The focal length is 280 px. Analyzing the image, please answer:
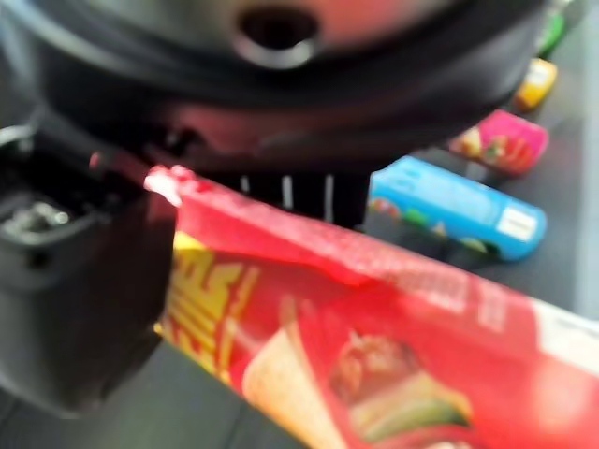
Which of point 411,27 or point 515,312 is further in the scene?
point 515,312

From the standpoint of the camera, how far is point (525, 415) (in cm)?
6.1

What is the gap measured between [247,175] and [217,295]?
4.2 centimetres

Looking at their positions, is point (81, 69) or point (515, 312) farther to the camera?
point (515, 312)

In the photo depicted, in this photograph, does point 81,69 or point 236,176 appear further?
point 236,176

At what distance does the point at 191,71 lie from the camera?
0.156 feet

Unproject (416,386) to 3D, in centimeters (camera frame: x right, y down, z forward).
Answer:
(2.8, 3.7, 6.8)

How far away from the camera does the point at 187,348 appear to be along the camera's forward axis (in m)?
0.087

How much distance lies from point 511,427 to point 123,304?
0.311 feet

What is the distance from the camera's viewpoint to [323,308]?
77 mm

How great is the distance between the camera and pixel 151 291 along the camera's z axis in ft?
0.256

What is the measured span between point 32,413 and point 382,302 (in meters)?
0.470

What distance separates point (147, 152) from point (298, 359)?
6.2 cm

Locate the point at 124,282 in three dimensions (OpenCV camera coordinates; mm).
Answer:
(-42, 12, 68)

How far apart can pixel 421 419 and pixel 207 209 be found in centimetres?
8.1

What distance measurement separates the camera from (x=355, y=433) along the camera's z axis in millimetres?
69

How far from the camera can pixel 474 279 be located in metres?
0.081

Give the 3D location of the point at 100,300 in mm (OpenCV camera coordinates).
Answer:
(-46, 15, 65)

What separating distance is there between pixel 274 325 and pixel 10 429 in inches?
17.79

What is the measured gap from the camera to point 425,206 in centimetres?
28.6

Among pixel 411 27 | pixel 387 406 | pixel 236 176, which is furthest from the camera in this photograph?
pixel 236 176

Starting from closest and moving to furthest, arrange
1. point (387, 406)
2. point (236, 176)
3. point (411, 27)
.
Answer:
point (411, 27) < point (387, 406) < point (236, 176)

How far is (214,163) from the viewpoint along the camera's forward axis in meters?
0.067
